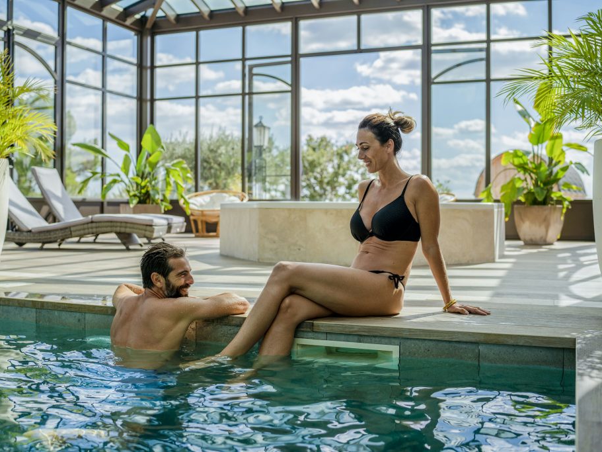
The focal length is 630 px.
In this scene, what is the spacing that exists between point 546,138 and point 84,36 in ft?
27.6

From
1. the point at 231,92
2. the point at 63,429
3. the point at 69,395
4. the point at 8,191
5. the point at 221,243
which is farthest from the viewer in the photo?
the point at 231,92

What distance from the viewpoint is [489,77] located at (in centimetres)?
1102

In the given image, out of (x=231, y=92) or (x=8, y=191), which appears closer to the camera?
(x=8, y=191)

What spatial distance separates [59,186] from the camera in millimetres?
9012

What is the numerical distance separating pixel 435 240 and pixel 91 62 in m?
10.9

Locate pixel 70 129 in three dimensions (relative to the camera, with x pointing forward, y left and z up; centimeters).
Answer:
(1150, 419, 175)

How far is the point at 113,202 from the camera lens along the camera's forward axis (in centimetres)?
1232

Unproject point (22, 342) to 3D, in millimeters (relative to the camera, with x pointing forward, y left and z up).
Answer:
(3171, 1396, -582)

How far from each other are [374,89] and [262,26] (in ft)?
8.48

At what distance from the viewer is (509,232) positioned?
11.0 metres

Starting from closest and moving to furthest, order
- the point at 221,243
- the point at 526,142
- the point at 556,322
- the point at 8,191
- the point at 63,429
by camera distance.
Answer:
the point at 63,429
the point at 556,322
the point at 8,191
the point at 221,243
the point at 526,142

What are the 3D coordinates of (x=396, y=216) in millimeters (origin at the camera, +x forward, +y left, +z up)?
(2784, -420, 41)

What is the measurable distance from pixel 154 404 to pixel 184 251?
916 millimetres

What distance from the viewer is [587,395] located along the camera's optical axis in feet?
5.65

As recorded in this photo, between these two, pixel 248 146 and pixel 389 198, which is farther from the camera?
pixel 248 146

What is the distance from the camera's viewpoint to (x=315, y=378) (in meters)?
2.52

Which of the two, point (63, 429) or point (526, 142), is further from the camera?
point (526, 142)

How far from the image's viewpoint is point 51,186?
879 cm

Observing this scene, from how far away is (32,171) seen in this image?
8654mm

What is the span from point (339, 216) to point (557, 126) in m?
2.78

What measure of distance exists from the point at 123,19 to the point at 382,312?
11.5 m

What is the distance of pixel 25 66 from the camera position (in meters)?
10.6
